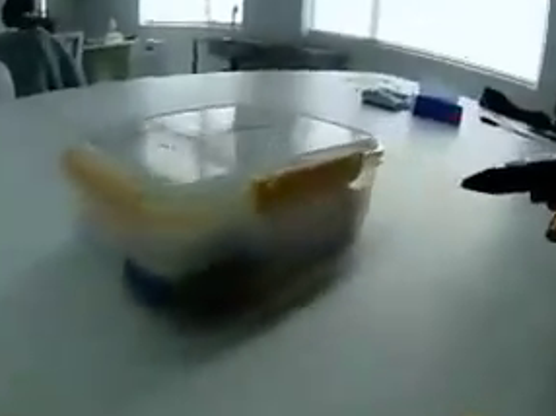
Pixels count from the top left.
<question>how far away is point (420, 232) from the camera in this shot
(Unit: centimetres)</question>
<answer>40.0 centimetres</answer>
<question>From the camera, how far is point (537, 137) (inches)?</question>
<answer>45.2 inches</answer>
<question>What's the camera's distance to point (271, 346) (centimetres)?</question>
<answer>23.6 centimetres</answer>
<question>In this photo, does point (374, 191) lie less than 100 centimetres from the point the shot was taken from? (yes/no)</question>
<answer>yes</answer>
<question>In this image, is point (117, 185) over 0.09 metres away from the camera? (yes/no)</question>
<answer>yes</answer>
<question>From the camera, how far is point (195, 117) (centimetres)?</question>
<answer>35.3 centimetres</answer>
